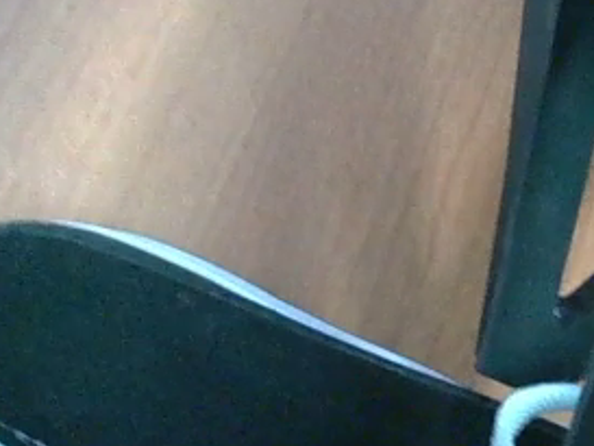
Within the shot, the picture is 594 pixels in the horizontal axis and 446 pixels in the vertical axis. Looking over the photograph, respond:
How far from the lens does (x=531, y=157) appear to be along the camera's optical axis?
119 millimetres

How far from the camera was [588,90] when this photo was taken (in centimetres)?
11.6

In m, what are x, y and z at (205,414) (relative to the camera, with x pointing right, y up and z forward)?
(-0.014, -0.030, 0.136)

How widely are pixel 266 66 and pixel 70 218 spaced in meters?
0.053

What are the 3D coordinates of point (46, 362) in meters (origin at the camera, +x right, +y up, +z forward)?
(-0.039, -0.022, 0.138)

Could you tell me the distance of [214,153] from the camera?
18.5cm

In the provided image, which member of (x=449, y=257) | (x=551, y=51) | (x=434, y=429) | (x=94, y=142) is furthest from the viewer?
(x=94, y=142)

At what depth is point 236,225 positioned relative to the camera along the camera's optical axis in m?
0.179

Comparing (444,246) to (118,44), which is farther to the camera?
(118,44)

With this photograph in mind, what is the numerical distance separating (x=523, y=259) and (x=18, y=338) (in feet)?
0.264

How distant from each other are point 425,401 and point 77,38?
0.117 m

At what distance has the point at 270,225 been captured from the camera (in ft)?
0.584

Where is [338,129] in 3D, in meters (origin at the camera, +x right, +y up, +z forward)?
(0.009, 0.020, 0.181)

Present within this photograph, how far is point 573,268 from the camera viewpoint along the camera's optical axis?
0.165m

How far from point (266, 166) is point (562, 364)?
0.077m

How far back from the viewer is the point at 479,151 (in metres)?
0.174

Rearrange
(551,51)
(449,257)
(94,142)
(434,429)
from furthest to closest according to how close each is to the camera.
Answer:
(94,142), (449,257), (434,429), (551,51)

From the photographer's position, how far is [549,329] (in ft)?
0.428

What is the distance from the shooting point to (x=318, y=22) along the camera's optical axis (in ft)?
0.618

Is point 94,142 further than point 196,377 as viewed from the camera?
Yes

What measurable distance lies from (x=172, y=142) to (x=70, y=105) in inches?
1.01

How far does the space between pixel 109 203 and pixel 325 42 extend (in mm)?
58

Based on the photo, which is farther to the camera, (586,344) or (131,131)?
(131,131)
